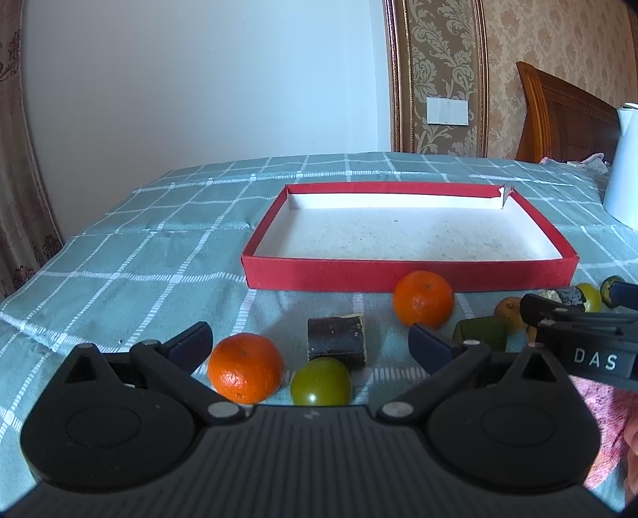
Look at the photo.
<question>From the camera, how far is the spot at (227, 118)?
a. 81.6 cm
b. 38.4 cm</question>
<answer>a</answer>
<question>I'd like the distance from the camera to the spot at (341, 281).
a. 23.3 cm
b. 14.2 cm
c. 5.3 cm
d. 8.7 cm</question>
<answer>a</answer>
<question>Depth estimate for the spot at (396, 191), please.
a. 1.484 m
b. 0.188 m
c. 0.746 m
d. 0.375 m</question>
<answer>d</answer>
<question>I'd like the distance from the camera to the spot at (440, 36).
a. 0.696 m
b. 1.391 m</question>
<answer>a</answer>
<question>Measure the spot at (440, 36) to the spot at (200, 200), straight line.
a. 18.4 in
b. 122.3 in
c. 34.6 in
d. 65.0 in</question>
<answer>c</answer>
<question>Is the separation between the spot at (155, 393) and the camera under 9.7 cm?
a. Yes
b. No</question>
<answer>a</answer>
